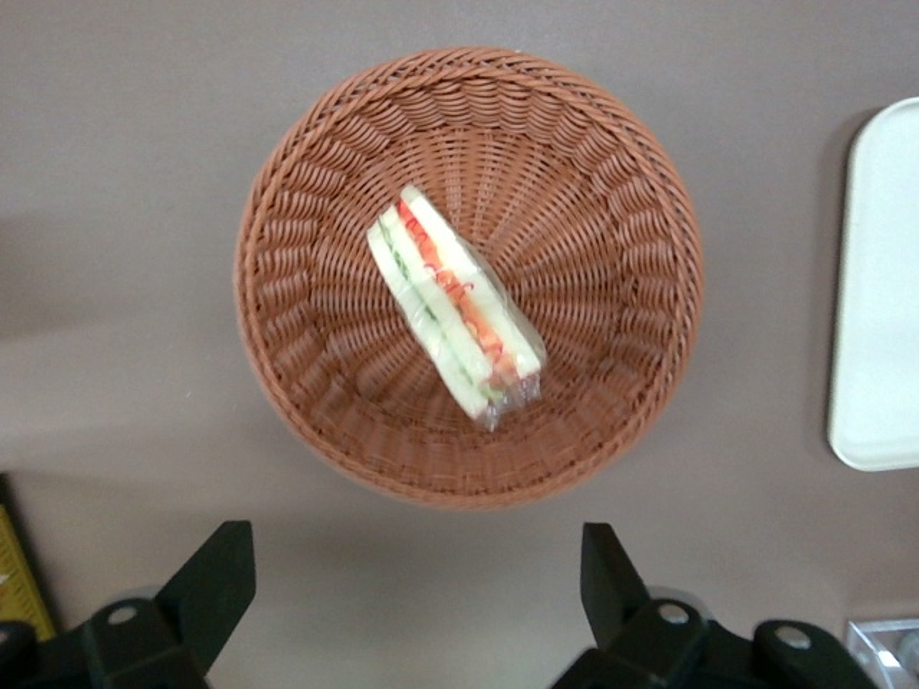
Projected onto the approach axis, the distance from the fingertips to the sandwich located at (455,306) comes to 6.1 inches.
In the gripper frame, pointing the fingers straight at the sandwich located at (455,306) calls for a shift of 0.3 inches right and 2.1 inches up.
